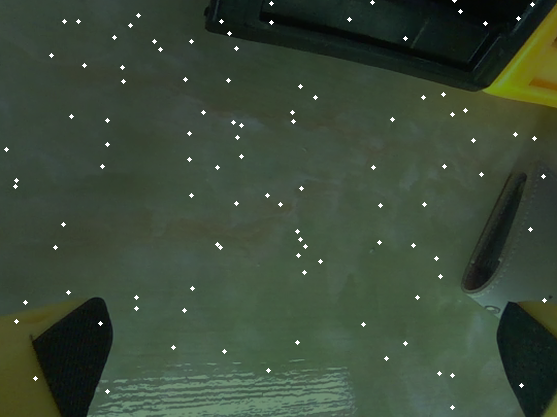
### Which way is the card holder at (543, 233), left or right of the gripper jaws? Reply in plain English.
Right, as far as I can tell.

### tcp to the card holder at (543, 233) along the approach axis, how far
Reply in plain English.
It's 89 millimetres.

